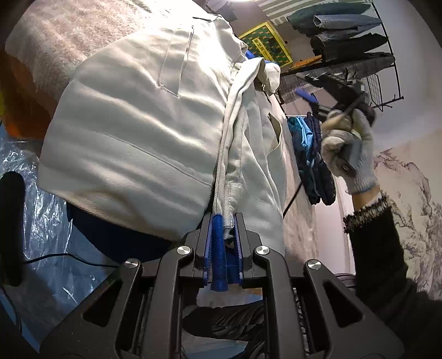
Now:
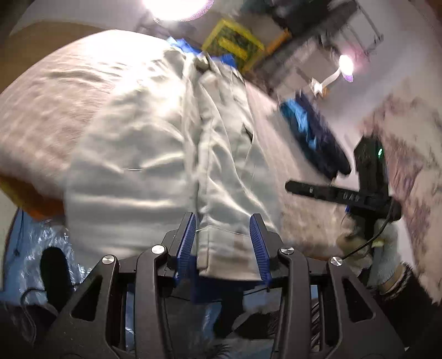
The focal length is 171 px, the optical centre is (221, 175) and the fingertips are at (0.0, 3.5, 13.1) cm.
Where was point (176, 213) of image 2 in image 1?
[204, 159]
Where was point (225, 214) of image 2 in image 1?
[255, 177]
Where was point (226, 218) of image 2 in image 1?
[254, 182]
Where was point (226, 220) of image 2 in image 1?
[253, 183]
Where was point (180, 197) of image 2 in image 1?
[212, 144]
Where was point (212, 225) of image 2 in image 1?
[242, 183]
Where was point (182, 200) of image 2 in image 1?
[213, 149]
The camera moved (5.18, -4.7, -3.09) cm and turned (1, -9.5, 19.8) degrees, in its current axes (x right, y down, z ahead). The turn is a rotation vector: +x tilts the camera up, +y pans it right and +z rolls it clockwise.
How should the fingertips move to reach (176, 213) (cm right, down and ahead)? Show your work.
Same point in image 1: (204, 159)
Lens distortion: small
Corrected for the turn = (204, 159) rotated by (-1, 9.5, -19.8) degrees = (228, 164)
Shift in x = 228 − 176 = 52 px
Pixels from centre = 228 − 221 = 7 px
Depth = (focal length × move right − pixels from centre × move ahead) ÷ shift = (171 × 5.18 − 7 × (-3.09)) ÷ 52 = (885.78 − (-21.63)) ÷ 52 = 907.41 ÷ 52 = 17.5 cm
Right of the camera ≈ -4.8 cm
Down from the camera ≈ 4.1 cm
Offset = (right, down, depth) − fingertips = (-4.8, 4.1, 17.5) − (0.0, 3.5, 13.1) = (-4.8, 0.6, 4.4) cm
Would the fingertips close on that exact spot? no
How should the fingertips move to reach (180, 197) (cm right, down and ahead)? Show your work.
Same point in image 1: (212, 144)
Lens distortion: small
Corrected for the turn = (212, 144) rotated by (-1, 9.5, -19.8) degrees = (230, 147)
Shift in x = 230 − 180 = 50 px
Pixels from centre = 230 − 221 = 9 px
Depth = (focal length × move right − pixels from centre × move ahead) ÷ shift = (171 × 5.18 − 9 × (-3.09)) ÷ 50 = (885.78 − (-27.81)) ÷ 50 = 913.59 ÷ 50 = 18.3 cm
Right of the camera = (x − centre x) × depth ÷ focal length = (180 − 221) × 18.3 ÷ 171 = -4.4 cm
Down from the camera = (y − centre y) × depth ÷ focal length = (197 − 175) × 18.3 ÷ 171 = 2.4 cm
Offset = (right, down, depth) − fingertips = (-4.4, 2.4, 18.3) − (0.0, 3.5, 13.1) = (-4.4, -1.1, 5.2) cm
Would the fingertips close on that exact spot? no
